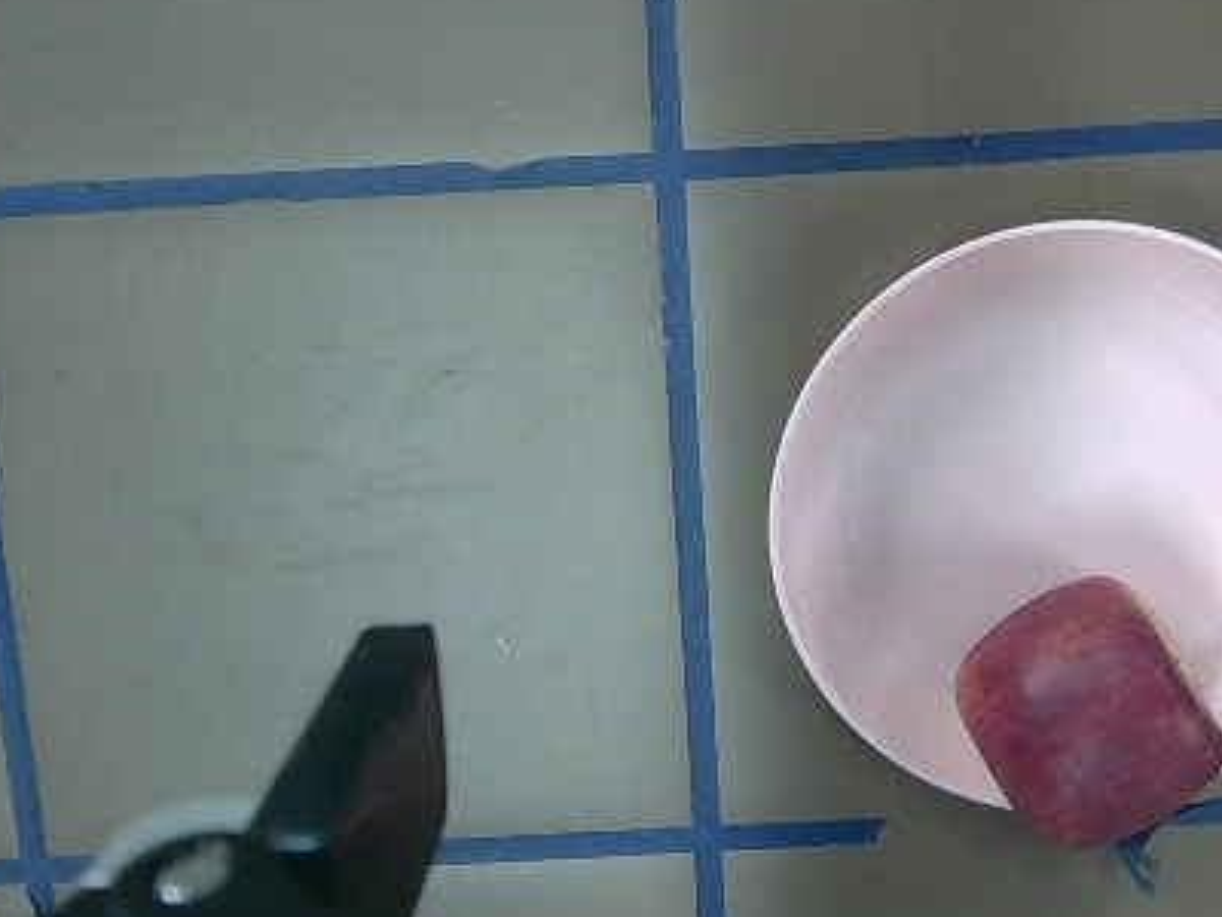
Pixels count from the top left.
Q: In this picture, how far from the camera is the apple at <1095, 735> in cm? Roughly is fine. Digits only.
A: 42
Q: Width across the apple at <1095, 735>, please. In cm, please. Roughly is fine. Digits only.
A: 7
